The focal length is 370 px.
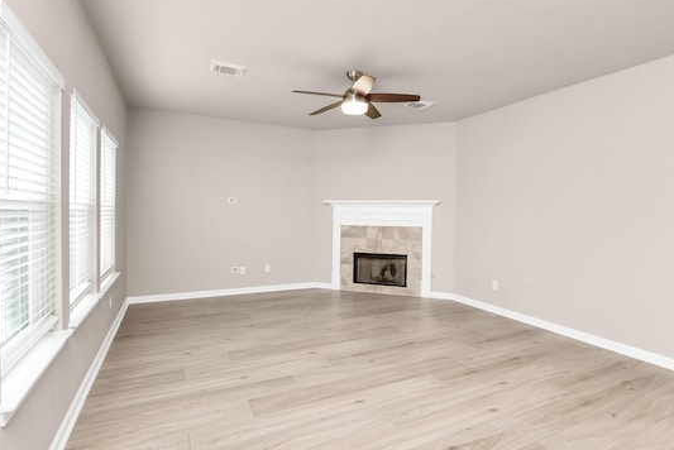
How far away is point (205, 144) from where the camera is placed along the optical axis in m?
5.51

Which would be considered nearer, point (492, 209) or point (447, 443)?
point (447, 443)

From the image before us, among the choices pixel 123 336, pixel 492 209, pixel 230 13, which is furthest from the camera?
pixel 492 209

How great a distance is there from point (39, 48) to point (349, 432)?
252 cm

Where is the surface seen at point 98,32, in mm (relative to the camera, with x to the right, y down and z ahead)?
(-1830, -1481, 2926)

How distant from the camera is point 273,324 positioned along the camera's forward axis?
171 inches

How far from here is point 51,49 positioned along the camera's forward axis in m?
1.94

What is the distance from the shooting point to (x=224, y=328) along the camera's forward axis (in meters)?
4.18

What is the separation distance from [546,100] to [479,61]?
1392mm

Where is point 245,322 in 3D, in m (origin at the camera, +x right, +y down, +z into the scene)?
(-1.05, 1.14, 4.37)

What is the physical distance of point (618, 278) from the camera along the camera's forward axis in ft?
11.3

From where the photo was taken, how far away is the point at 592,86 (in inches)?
144

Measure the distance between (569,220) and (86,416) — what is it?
4.52 meters

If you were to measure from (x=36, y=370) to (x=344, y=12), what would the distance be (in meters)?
2.63

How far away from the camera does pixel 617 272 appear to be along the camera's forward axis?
136 inches

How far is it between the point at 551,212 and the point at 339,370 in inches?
116

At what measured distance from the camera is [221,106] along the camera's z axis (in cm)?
493

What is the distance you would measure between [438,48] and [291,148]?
3.42m

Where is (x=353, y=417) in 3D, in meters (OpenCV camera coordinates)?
(0.11, 1.23, 2.37)

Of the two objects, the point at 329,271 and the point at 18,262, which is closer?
the point at 18,262

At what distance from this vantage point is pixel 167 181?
5.32m

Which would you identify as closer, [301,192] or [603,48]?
[603,48]

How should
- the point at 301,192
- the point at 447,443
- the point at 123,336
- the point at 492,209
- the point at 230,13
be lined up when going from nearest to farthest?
the point at 447,443 → the point at 230,13 → the point at 123,336 → the point at 492,209 → the point at 301,192
